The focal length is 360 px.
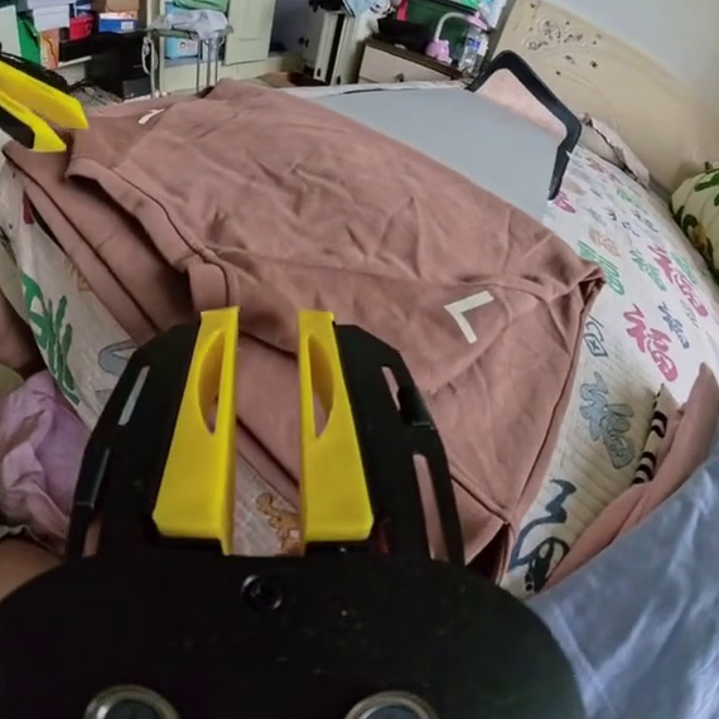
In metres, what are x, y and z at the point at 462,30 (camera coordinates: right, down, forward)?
(0.682, -1.697, 1.405)

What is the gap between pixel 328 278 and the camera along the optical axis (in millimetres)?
250

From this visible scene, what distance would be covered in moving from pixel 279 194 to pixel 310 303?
12.5cm

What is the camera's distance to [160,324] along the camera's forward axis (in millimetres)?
201

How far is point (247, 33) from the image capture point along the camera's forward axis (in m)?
1.70

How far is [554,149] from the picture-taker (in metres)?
1.02

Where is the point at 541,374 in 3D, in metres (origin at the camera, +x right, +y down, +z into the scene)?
(0.160, 0.015, 0.300)

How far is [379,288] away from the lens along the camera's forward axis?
258 millimetres

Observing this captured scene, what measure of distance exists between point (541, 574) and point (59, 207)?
0.48m

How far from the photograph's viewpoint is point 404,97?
30.73 inches

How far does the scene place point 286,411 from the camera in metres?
0.19

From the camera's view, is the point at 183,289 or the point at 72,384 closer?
the point at 183,289

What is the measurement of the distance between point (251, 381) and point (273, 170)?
223 millimetres

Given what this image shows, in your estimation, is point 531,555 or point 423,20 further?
point 423,20

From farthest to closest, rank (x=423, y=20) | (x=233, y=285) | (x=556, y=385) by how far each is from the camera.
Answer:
(x=423, y=20) > (x=556, y=385) > (x=233, y=285)

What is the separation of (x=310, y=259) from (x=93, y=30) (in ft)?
8.03

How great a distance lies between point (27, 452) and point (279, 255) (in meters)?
0.45

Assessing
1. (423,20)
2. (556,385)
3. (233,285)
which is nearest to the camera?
(233,285)

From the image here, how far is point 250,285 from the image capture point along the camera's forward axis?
8.46 inches

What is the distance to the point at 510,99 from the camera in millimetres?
1286

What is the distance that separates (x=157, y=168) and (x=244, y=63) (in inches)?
99.92

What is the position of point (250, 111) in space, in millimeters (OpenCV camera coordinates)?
(-124, -312, 367)

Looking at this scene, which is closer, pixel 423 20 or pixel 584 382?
pixel 584 382
